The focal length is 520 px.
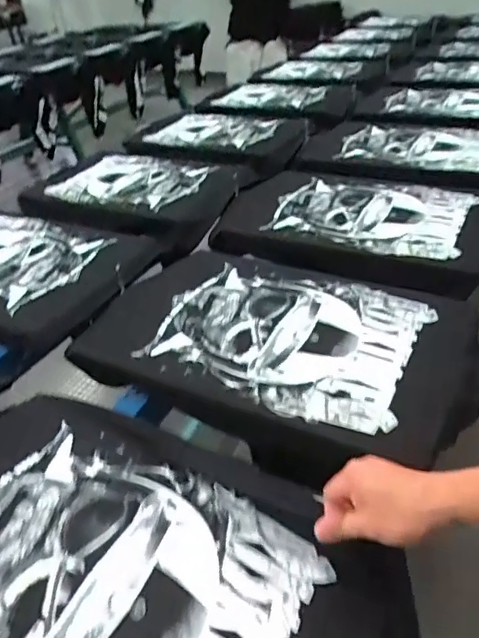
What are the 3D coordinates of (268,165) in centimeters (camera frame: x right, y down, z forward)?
(9.1, -49.4, 165.5)

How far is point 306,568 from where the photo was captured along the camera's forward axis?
0.59m

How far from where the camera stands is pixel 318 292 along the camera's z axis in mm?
1024

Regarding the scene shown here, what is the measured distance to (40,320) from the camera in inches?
42.38

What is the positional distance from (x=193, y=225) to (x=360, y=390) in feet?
2.78

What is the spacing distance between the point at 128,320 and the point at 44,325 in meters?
0.18

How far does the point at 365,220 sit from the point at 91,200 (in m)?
0.79

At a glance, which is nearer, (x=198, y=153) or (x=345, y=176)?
(x=345, y=176)

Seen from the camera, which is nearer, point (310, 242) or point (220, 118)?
point (310, 242)

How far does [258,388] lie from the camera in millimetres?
834

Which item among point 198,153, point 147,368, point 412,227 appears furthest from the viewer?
point 198,153

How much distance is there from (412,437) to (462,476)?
0.27 meters

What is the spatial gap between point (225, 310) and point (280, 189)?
60.3 cm

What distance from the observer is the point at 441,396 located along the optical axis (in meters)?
0.82

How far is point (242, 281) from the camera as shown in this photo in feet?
3.52

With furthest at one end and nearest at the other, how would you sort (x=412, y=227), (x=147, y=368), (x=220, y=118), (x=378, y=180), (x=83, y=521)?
(x=220, y=118)
(x=378, y=180)
(x=412, y=227)
(x=147, y=368)
(x=83, y=521)

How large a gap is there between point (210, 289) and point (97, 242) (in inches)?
14.47

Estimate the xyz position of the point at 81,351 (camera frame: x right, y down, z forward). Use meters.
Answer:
(-0.292, 0.059, 0.954)

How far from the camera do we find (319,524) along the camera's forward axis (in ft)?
1.72

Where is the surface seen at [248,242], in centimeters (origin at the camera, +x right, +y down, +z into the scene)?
(2.2, -18.5, 124.5)

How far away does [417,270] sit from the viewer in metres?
1.12

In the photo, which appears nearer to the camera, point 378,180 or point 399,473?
point 399,473

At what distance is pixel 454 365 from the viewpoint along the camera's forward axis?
87.8cm
